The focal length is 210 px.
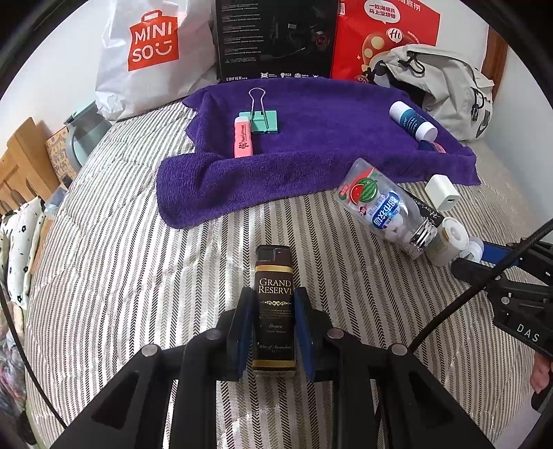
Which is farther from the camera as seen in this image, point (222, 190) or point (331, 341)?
point (222, 190)

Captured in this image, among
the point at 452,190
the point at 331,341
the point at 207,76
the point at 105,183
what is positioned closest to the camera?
the point at 331,341

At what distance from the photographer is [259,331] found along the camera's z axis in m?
0.104

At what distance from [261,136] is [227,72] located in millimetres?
231

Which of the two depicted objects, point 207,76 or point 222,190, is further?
point 207,76

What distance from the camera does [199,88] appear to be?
29.3cm

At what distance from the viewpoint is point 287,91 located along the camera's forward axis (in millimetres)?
257

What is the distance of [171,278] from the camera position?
132 mm

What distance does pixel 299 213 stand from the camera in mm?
158

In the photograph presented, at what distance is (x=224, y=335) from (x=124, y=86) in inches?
15.65

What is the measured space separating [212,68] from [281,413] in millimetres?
470

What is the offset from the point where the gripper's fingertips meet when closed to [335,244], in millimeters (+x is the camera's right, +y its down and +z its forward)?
(44, -32, 15)

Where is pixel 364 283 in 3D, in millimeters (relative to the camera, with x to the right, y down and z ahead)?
(60, 29, 130)

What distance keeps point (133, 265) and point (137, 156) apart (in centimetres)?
15.9

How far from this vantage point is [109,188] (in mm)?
185

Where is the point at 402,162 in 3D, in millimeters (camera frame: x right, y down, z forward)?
(116, -70, 156)

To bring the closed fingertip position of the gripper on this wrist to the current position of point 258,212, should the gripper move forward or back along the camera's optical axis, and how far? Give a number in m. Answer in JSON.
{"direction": "forward", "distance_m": 0.029}

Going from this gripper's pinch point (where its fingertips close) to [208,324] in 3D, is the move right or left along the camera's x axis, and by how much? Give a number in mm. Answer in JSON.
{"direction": "left", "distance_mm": 39}

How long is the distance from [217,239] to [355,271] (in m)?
0.098

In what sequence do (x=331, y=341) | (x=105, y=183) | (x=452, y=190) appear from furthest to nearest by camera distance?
(x=105, y=183)
(x=452, y=190)
(x=331, y=341)

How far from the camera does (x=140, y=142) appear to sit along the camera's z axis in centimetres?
22.8

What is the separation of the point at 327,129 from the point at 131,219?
229 mm

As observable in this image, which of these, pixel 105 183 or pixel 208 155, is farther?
pixel 105 183

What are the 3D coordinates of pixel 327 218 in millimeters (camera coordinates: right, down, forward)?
(41, -16, 157)

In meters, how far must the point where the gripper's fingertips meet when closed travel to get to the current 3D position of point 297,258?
0.029

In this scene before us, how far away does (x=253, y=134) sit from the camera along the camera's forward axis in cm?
21.0

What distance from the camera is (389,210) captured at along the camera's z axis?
0.129 m
